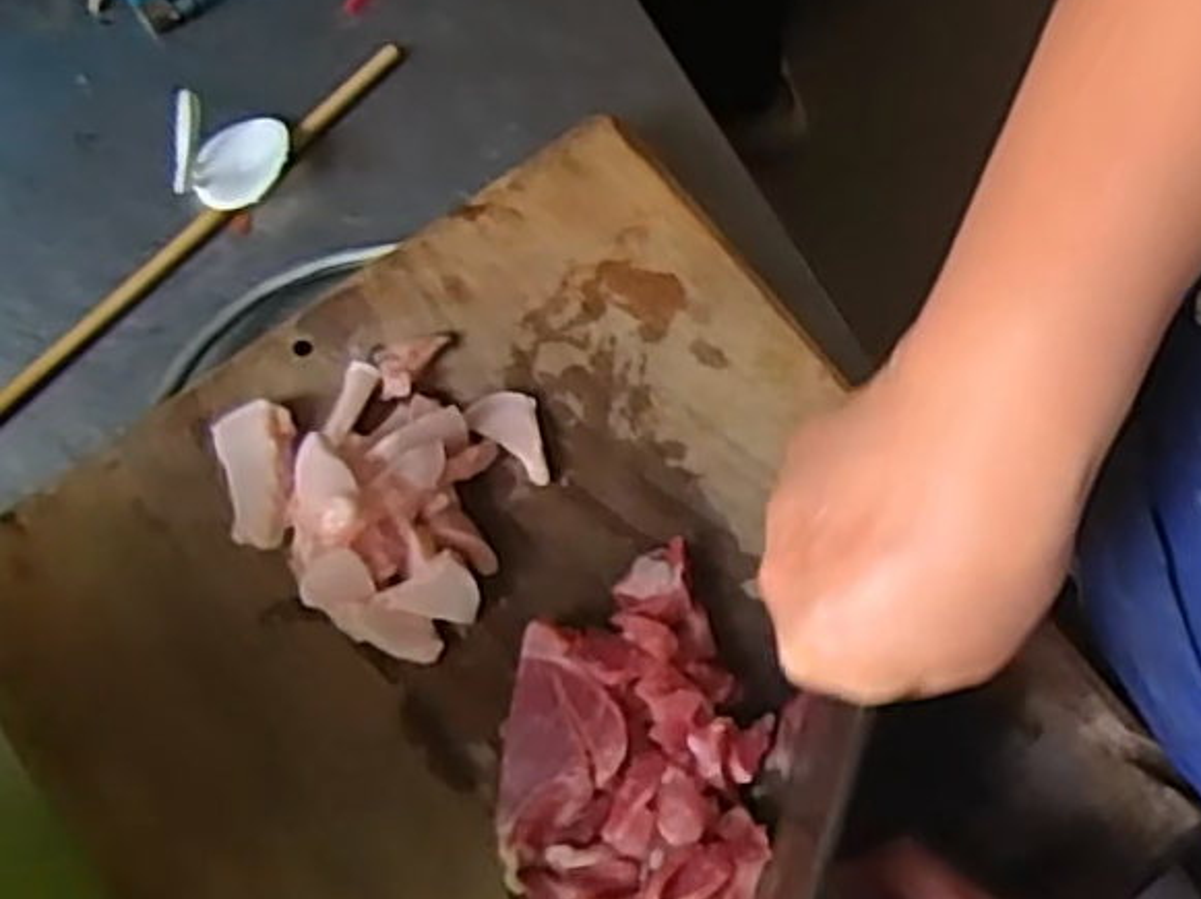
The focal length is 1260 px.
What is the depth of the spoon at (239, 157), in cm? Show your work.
Opposite edges: (178, 90), (256, 204)
Actual size parallel to the image plane ≈ 5.7 cm
Size in the image = √((256 - 178)² + (204 - 90)²) = 138 px
Distance = focal length · actual size / size in the image = 1260 · 5.7 / 138 = 52.0 cm
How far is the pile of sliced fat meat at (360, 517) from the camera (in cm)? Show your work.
Opposite edges: (213, 422), (475, 622)
Actual size parallel to the image plane ≈ 12.0 cm
Size in the image = √((475 - 213)² + (622 - 422)²) = 330 px
Distance = focal length · actual size / size in the image = 1260 · 12.0 / 330 = 45.8 cm
